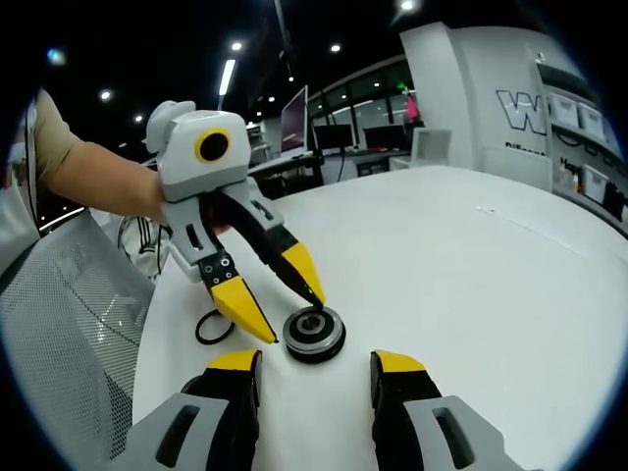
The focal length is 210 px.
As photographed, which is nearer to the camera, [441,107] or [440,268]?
[440,268]

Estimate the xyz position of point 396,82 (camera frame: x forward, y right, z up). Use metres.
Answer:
(2.415, 1.319, 2.750)

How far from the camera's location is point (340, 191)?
54.0 cm

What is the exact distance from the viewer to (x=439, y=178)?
0.58 m

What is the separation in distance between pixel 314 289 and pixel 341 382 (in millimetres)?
66

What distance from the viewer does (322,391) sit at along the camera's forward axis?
0.11m

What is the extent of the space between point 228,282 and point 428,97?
103.86 inches

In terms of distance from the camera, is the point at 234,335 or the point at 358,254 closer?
the point at 234,335

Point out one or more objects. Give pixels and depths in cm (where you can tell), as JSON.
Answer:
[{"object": "mesh chair", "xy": [69, 325]}, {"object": "wheel", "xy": [314, 335], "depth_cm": 12.8}, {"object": "ring", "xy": [214, 327]}]

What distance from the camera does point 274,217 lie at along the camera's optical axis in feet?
0.53

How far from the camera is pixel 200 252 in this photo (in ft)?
0.40

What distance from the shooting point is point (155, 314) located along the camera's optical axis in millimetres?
194

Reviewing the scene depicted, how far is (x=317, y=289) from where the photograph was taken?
14.4 centimetres

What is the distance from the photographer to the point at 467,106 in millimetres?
1295

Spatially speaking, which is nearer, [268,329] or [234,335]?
[268,329]

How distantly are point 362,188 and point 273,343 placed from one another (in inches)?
18.87

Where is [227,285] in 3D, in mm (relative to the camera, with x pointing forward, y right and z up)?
(117, -54, -21)

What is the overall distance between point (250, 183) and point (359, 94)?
4.25m
